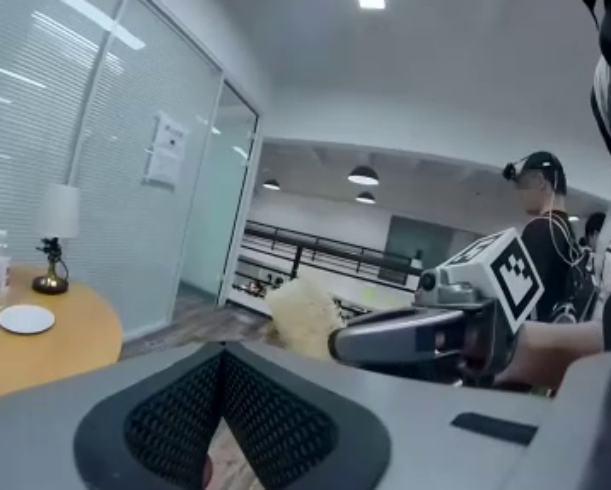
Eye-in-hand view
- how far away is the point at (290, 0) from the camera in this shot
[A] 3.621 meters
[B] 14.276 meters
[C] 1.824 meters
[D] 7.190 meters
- [C] 1.824 meters
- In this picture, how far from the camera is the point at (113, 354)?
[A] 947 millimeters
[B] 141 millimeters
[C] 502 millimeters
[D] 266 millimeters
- [C] 502 millimeters
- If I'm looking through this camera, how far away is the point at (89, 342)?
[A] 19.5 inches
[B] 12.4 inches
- [A] 19.5 inches
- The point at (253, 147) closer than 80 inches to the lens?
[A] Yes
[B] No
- [B] No
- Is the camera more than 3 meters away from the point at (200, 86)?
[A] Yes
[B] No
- [B] No
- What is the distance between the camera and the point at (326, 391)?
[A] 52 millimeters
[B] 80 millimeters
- [B] 80 millimeters
